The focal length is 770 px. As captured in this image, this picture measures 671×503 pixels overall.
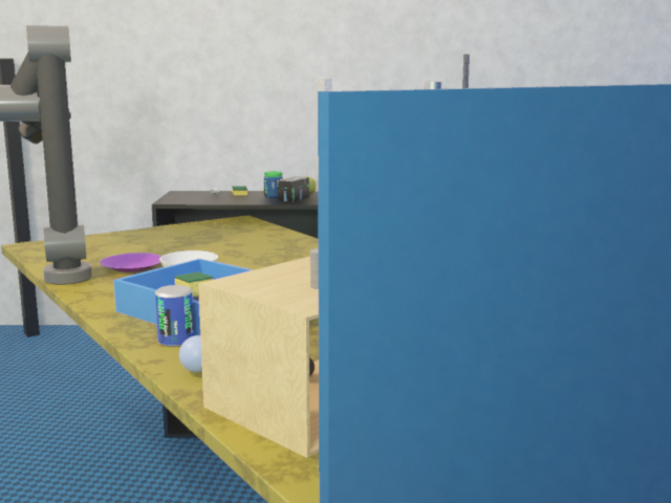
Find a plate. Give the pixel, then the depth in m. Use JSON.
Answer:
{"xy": [131, 262], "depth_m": 2.182}

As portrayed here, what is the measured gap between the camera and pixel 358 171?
2.692 ft

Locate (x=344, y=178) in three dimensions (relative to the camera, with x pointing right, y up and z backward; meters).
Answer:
(0.009, 0.077, -0.812)

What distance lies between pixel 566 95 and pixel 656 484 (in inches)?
28.31

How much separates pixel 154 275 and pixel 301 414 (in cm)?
83.6

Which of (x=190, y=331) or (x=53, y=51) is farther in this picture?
(x=53, y=51)

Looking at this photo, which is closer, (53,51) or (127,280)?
(127,280)

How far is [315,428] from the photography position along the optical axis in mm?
1189

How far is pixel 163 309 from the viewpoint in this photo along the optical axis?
1.524 m

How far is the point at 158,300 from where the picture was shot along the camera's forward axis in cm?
152.5

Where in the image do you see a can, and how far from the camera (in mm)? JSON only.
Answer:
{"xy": [174, 314], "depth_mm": 1524}

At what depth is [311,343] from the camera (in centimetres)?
156.6

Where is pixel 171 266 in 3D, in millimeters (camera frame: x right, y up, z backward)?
(-398, -37, -1862)

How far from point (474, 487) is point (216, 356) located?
44.7 centimetres

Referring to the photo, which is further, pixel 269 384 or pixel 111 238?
pixel 111 238

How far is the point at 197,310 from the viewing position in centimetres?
158.3

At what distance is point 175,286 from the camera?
157.1 centimetres

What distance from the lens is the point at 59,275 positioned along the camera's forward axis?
6.445ft

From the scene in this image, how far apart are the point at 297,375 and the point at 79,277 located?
3.559 ft
